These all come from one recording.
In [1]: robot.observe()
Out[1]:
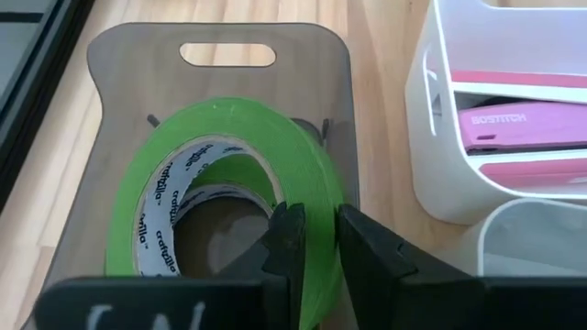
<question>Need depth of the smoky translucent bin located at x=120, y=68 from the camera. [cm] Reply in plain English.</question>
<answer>Roughly 25.4 centimetres from the viewpoint.</answer>
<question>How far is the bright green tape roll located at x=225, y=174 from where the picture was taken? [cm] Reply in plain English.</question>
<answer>Around 15.6 centimetres.</answer>
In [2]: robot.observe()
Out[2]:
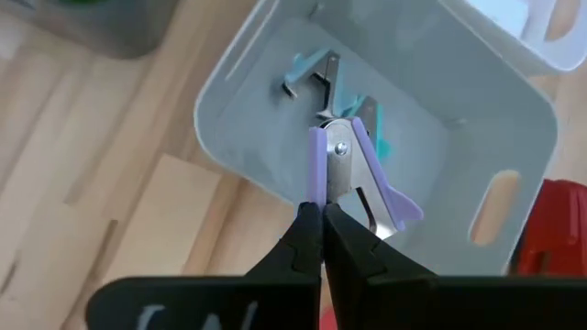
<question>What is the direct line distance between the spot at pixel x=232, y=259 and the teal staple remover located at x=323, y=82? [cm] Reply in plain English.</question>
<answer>~14.1 centimetres</answer>
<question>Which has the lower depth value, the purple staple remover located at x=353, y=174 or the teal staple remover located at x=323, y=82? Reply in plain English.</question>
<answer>That's the purple staple remover.</answer>
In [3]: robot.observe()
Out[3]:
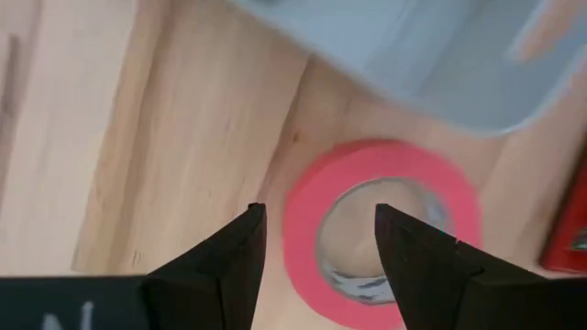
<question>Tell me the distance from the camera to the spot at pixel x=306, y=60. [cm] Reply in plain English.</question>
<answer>16.4 centimetres, roughly.</answer>
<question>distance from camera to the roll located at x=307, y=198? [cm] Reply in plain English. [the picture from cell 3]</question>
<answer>15.6 centimetres from the camera.</answer>
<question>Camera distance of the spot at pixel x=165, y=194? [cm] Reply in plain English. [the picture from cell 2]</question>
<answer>The depth is 19.3 centimetres.</answer>
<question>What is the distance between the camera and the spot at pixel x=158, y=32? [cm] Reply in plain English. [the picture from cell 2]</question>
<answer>Looks like 18.8 centimetres.</answer>
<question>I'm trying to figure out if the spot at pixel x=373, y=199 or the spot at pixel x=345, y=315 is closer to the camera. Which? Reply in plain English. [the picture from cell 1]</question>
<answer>The closer one is the spot at pixel x=345, y=315.</answer>
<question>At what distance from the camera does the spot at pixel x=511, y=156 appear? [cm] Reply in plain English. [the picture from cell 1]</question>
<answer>Somewhere near 17.2 centimetres.</answer>
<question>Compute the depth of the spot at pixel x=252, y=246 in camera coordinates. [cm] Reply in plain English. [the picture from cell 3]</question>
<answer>It's roughly 8.3 centimetres from the lens.</answer>
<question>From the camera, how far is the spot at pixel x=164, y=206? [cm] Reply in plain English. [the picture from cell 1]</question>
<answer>Somewhere near 13.8 centimetres.</answer>
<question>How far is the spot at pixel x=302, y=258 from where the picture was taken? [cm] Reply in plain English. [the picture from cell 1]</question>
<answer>8.4 centimetres, roughly.</answer>
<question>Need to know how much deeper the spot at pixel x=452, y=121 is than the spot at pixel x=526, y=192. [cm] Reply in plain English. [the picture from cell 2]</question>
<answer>It's 6.3 centimetres deeper.</answer>
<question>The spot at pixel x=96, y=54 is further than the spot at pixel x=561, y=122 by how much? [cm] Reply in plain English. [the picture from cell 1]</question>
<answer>Around 8.4 centimetres deeper.</answer>
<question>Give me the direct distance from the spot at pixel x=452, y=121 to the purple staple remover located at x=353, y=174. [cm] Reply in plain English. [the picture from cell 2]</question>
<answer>Just about 16.4 centimetres.</answer>
